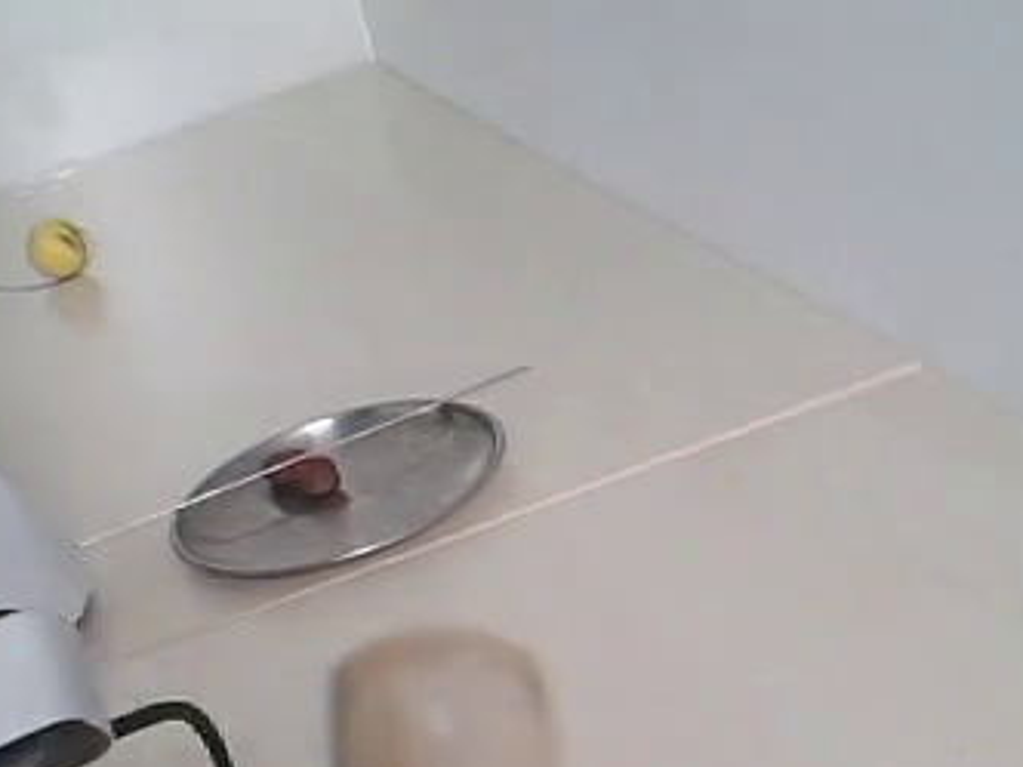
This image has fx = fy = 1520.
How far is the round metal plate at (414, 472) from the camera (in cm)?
87.4
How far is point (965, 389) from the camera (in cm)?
76.6
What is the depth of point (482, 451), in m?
0.852
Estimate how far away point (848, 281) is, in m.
0.857
